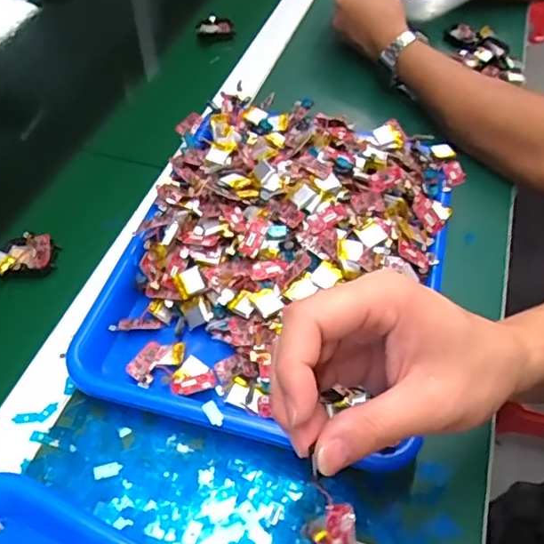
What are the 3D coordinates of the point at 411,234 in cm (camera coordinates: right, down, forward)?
(11.5, -3.1, 44.6)

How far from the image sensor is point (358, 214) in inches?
16.97

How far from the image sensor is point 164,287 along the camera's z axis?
0.42 m

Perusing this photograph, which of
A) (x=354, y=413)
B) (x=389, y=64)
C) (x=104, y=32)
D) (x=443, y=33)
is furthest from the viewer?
(x=104, y=32)

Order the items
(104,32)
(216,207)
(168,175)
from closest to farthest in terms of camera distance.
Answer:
(216,207), (168,175), (104,32)

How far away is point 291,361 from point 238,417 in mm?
157

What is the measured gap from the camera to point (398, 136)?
0.50 meters

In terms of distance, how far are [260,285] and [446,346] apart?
0.20 m

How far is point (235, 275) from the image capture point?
41.2 cm

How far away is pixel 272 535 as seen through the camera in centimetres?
33.7

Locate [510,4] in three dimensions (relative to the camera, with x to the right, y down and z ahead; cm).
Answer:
(33.4, -37.4, 76.8)

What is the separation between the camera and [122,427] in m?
0.38

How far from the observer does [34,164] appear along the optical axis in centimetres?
144.8

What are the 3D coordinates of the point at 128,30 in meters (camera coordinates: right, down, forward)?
(-0.323, -0.545, 1.274)

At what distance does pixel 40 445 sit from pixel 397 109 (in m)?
0.49

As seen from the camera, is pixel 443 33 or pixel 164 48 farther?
pixel 164 48

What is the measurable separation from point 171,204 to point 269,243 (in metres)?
0.09

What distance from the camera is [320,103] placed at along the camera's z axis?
0.66 metres

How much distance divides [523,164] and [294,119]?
0.23 meters

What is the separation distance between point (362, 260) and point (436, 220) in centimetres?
8.7

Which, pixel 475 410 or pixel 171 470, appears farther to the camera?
pixel 171 470

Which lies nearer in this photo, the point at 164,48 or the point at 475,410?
the point at 475,410

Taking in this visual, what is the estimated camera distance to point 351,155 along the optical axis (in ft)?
1.53
